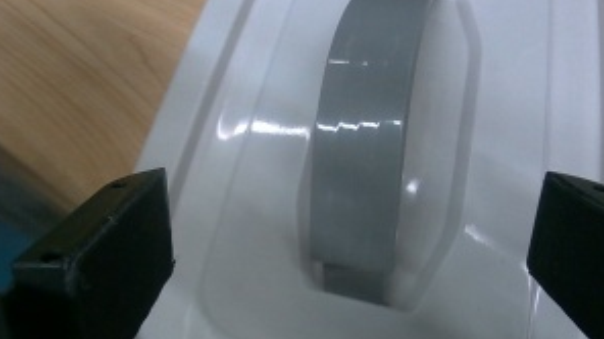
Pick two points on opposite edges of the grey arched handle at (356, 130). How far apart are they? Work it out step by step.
Actual span ~ 2.4 cm
Edges: (314, 123), (405, 139)
Apparent span = sqrt((405 - 314)**2 + (139 - 123)**2) = 92 px
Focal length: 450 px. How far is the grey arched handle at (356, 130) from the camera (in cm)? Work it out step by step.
Distance = focal length * actual span / apparent span = 450 * 2.4 / 92 = 11.7 cm
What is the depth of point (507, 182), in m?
0.151
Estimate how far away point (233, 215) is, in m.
0.157
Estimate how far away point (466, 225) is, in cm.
14.8
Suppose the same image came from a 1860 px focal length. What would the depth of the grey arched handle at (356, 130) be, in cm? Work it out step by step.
Distance = focal length * actual span / apparent span = 1860 * 2.4 / 92 = 48.5 cm
